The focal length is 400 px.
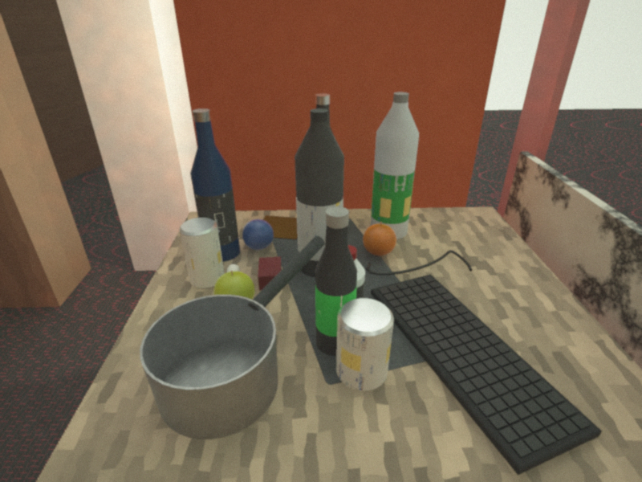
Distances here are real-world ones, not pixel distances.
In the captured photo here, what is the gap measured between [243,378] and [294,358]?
154mm

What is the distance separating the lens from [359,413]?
0.53 meters

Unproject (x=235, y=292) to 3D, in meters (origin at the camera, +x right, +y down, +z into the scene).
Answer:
(-0.143, 0.085, 0.669)

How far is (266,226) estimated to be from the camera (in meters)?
0.85

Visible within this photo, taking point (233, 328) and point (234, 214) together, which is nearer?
point (233, 328)

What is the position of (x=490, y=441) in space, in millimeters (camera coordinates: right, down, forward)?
(208, 245, 490)

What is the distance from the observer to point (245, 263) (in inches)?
32.82

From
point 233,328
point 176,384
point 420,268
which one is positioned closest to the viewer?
point 176,384

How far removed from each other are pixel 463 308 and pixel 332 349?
243mm

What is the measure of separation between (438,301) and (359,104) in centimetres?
64.5

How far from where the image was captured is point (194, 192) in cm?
77.5

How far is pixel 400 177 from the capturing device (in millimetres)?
842

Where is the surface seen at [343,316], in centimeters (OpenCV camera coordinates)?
(2.9, 9.9, 52.7)

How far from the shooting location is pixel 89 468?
466 mm

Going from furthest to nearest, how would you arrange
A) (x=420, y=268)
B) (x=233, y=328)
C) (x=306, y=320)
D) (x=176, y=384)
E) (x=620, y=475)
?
(x=420, y=268), (x=306, y=320), (x=233, y=328), (x=176, y=384), (x=620, y=475)

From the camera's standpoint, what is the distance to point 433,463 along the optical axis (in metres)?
0.47

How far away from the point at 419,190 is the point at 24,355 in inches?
62.25

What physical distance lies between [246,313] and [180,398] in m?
0.17

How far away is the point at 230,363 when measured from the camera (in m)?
0.60

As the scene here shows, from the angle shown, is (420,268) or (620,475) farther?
(420,268)

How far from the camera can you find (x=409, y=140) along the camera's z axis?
31.69 inches

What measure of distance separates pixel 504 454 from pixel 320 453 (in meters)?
0.22
